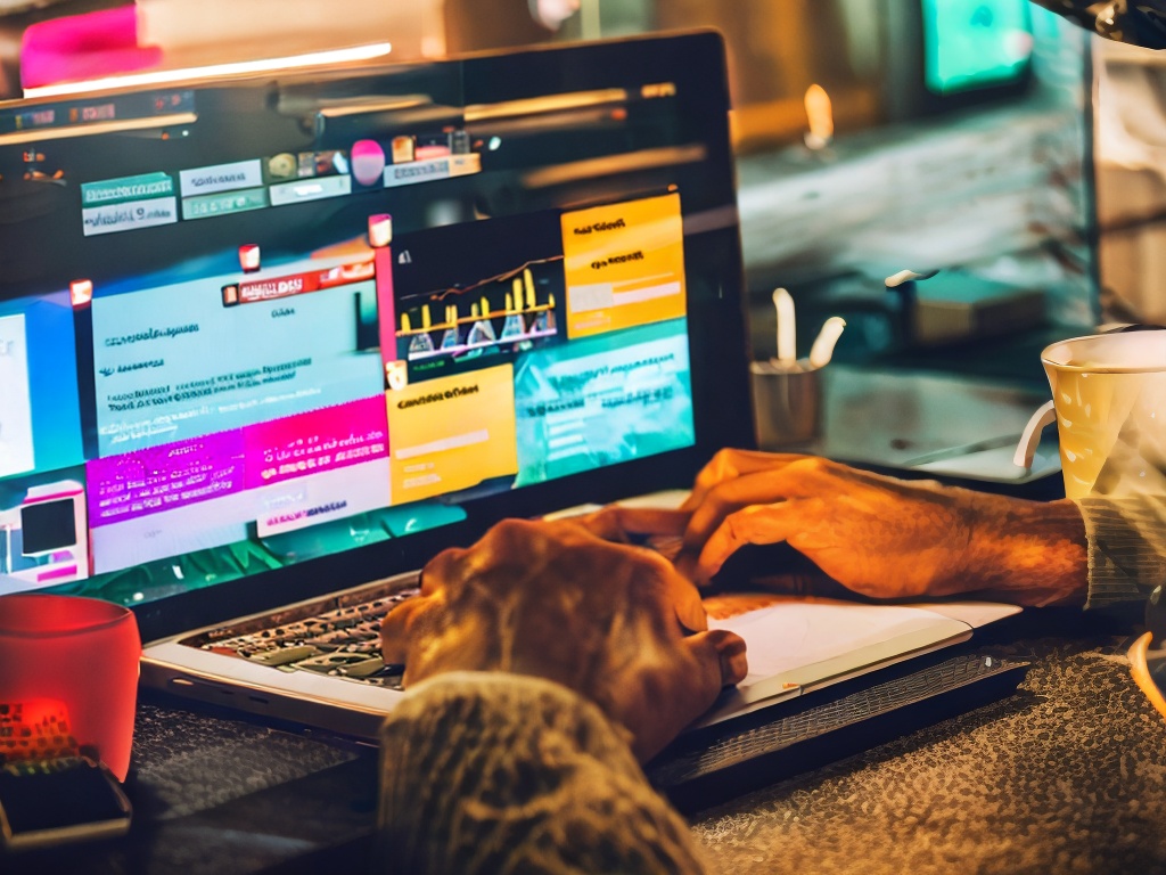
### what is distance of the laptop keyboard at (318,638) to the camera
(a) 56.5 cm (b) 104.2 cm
(b)

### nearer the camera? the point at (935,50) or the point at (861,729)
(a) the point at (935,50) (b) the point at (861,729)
(b)

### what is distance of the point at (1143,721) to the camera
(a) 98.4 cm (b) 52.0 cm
(a)

